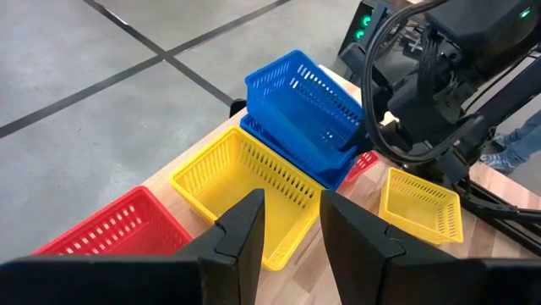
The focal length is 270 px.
Does dragging the red basket at (132, 228) rightward take it away from the middle of the image?
no
To bring the red basket at (132, 228) to the middle of the view, should the viewport pan right or left?
left
